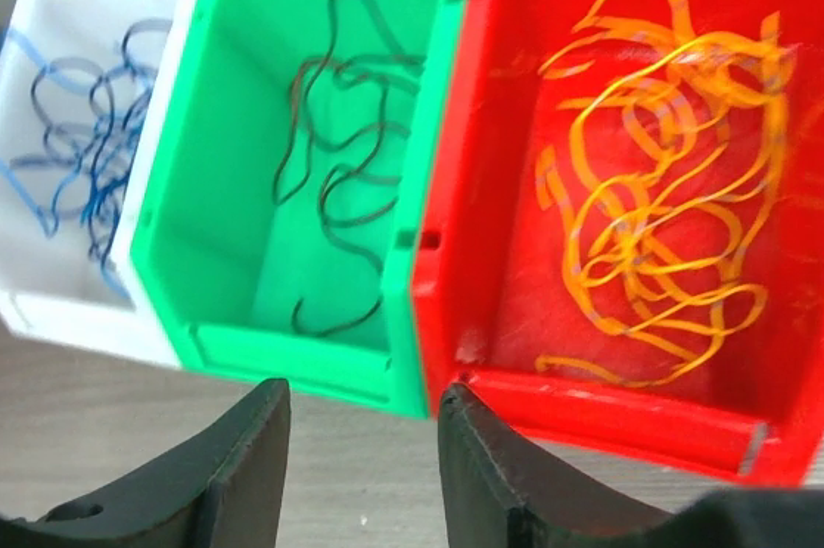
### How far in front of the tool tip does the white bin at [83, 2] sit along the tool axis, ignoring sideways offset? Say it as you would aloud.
Twenty-four centimetres

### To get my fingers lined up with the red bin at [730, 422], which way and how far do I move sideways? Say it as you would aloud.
Eleven centimetres right

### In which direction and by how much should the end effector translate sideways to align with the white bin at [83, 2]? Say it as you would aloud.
Fourteen centimetres left

